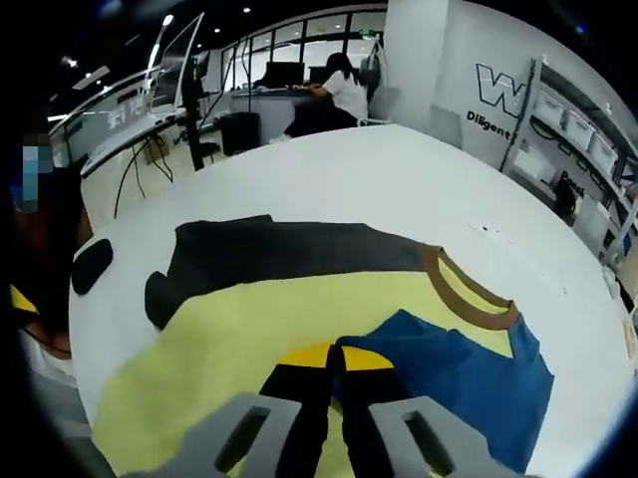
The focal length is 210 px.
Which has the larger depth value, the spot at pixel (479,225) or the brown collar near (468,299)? the spot at pixel (479,225)
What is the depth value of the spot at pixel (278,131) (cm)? about 177.3 cm
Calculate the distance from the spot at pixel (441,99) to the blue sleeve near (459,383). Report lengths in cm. about 256.7 cm
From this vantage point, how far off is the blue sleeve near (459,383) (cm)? about 12.0 cm
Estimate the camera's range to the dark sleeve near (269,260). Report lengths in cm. about 18.9 cm
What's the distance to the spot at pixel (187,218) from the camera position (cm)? about 24.1 cm
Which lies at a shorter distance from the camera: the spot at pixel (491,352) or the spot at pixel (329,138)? the spot at pixel (491,352)
